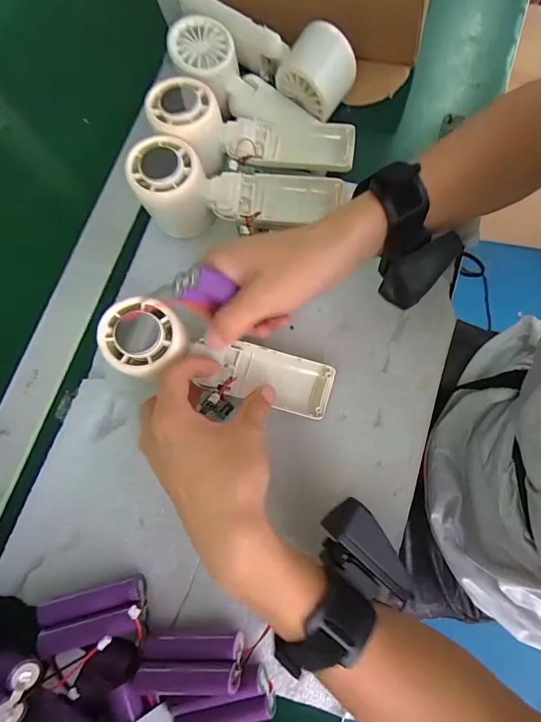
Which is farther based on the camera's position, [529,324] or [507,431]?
[529,324]

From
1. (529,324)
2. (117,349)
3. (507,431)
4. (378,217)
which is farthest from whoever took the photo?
(529,324)

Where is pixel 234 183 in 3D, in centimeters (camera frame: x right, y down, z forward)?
(-2.1, -14.2, 35.6)

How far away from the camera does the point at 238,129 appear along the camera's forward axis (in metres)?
0.369

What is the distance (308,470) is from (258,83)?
342mm

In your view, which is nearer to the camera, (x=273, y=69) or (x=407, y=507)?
(x=407, y=507)

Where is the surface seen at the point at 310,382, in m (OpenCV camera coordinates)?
(0.037, 0.020, 0.309)

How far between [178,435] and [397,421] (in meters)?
0.162

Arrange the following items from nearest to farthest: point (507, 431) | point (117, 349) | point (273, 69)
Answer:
point (117, 349)
point (507, 431)
point (273, 69)

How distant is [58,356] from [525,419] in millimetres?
398

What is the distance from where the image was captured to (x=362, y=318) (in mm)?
326

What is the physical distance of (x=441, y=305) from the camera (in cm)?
31.6

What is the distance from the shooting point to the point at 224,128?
0.367 metres

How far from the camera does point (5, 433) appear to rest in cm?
36.7

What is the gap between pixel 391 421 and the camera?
29.4 centimetres

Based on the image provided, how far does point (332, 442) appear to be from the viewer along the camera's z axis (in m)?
0.299

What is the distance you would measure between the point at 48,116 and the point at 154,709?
0.823 m

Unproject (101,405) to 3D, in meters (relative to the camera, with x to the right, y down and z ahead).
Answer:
(-0.128, 0.041, 0.349)

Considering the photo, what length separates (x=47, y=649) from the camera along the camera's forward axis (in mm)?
279

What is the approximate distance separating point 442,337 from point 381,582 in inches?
7.63

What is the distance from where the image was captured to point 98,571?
304 millimetres

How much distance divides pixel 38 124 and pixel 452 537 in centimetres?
87.5

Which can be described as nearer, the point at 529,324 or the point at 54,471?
the point at 54,471
